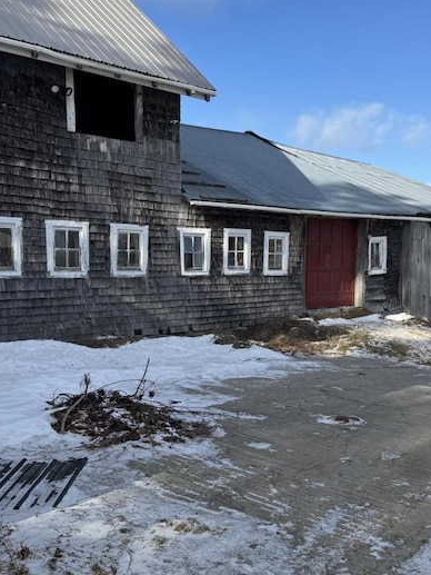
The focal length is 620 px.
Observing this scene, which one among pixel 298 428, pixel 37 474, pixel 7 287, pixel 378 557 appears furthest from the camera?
pixel 7 287

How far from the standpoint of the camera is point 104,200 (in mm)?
12681

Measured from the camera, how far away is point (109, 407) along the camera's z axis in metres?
7.14

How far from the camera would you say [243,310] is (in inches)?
602

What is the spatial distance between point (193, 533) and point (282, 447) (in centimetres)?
224

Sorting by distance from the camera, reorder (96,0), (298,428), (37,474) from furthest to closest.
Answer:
(96,0), (298,428), (37,474)

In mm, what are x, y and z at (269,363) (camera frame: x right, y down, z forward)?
(1006, 1409, 11464)

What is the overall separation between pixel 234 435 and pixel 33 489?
238 cm

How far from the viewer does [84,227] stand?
12340mm

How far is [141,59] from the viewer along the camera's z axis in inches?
509

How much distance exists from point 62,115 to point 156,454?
8.22 m

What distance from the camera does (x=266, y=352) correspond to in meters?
12.4

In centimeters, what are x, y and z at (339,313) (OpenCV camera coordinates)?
(350, 72, 1735)

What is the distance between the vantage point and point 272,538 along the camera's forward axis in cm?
407

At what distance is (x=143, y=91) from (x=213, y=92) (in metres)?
1.57

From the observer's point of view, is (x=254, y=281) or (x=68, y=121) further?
(x=254, y=281)

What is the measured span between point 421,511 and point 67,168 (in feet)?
31.3

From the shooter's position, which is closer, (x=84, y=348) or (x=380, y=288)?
(x=84, y=348)

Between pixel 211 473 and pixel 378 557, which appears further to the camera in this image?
pixel 211 473

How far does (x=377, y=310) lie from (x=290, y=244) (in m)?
3.90

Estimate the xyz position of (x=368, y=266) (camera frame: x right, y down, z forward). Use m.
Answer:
(4.47, -0.62, 18.02)

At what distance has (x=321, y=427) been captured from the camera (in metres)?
7.00

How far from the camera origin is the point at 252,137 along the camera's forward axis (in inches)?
898
